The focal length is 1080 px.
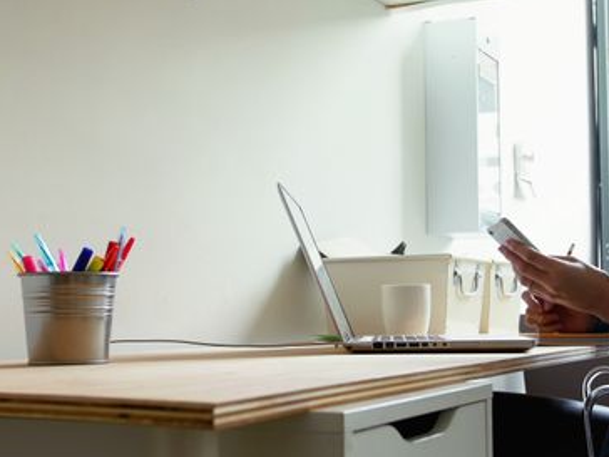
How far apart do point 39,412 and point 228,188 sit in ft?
3.51

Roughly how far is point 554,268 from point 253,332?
0.63 metres

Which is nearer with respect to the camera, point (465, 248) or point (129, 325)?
point (129, 325)

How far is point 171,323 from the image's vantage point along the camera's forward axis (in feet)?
5.48

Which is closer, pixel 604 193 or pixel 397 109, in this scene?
pixel 397 109

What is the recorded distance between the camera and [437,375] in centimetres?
111

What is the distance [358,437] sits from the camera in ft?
2.87

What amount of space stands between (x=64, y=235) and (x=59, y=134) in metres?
0.14

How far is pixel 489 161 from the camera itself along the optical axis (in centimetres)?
275

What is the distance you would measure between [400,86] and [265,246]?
0.74 meters

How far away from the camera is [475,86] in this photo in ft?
8.36

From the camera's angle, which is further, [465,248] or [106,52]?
[465,248]

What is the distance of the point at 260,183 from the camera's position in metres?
1.92

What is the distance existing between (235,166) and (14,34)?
0.54m

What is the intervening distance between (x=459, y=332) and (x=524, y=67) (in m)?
1.53

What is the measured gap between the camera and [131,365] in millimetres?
1196

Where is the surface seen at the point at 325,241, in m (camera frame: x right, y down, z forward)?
(0.04, 0.03, 2.06)

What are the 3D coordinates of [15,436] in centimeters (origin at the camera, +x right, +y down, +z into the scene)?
(-25, 18, 93)

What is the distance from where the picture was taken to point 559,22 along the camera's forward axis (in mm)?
3710

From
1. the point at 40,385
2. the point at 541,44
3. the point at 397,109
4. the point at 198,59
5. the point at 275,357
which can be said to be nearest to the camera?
the point at 40,385

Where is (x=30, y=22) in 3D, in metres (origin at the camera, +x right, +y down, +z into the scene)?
(-0.36, -0.27, 1.43)

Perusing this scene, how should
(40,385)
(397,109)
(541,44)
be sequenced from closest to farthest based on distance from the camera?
(40,385) < (397,109) < (541,44)

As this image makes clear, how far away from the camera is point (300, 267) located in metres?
2.02
